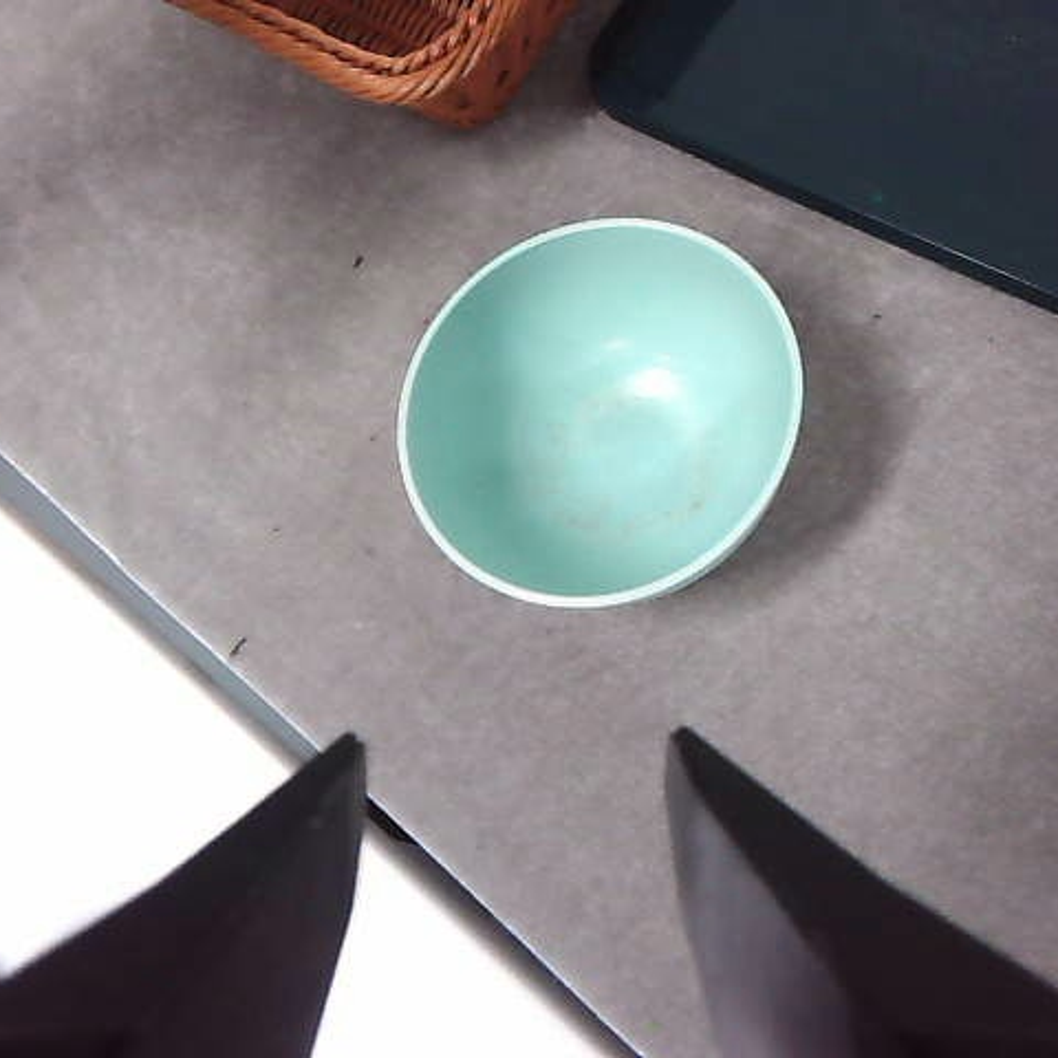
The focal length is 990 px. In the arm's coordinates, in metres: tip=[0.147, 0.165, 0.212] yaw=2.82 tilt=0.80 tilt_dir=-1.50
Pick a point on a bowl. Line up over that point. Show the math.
Bowl: pixel (605, 391)
Where the gripper would land: (745, 845)
Gap right in the picture ≈ -0.035 m
Gap up in the picture ≈ 0.150 m
Picture right, in the arm's axes = (cos(yaw), sin(yaw)) = (cos(2.82), sin(2.82)) = (-0.949, 0.316)
Picture up, in the arm's axes = (-sin(yaw), cos(yaw)) = (-0.316, -0.949)
Move = gap right · picture right + gap up · picture up = -0.035 · (-0.949, 0.316) + 0.150 · (-0.316, -0.949) = (-0.014, -0.153) m
Goal = tip + move = (0.147, 0.165) + (-0.014, -0.153) = (0.133, 0.012) m
Distance to move = √((-0.014)² + (-0.153)²) = 0.154 m
Lined up already (within 0.02 m)? 0.154 ≥ 0.02, so no
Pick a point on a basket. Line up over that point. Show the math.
Basket: pixel (452, 60)
Where the gripper would land: (745, 845)
Gap right in the picture ≈ -0.069 m
Gap up in the picture ≈ 0.248 m
Picture right, in the arm's axes = (cos(yaw), sin(yaw)) = (cos(2.82), sin(2.82)) = (-0.949, 0.316)
Picture up, in the arm's axes = (-sin(yaw), cos(yaw)) = (-0.316, -0.949)
Move = gap right · picture right + gap up · picture up = -0.069 · (-0.949, 0.316) + 0.248 · (-0.316, -0.949) = (-0.013, -0.257) m
Goal = tip + move = (0.147, 0.165) + (-0.013, -0.257) = (0.134, -0.092) m
Distance to move = √((-0.013)² + (-0.257)²) = 0.257 m
Lined up already (within 0.02 m)? 0.257 ≥ 0.02, so no
